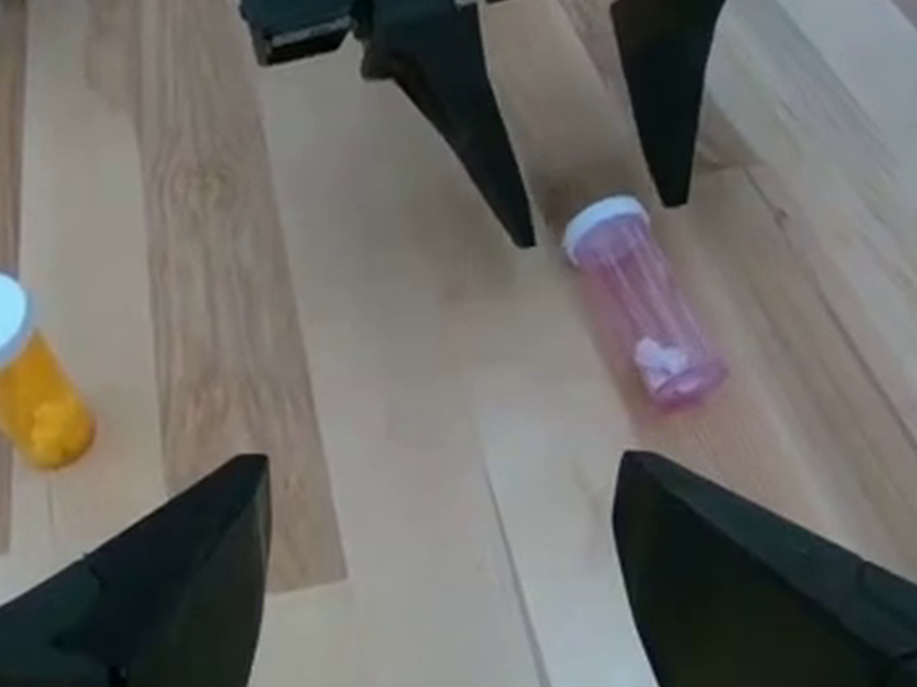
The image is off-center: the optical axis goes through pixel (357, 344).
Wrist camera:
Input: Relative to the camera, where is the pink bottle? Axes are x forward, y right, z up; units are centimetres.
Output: (26.5, 8.6, 0.9)
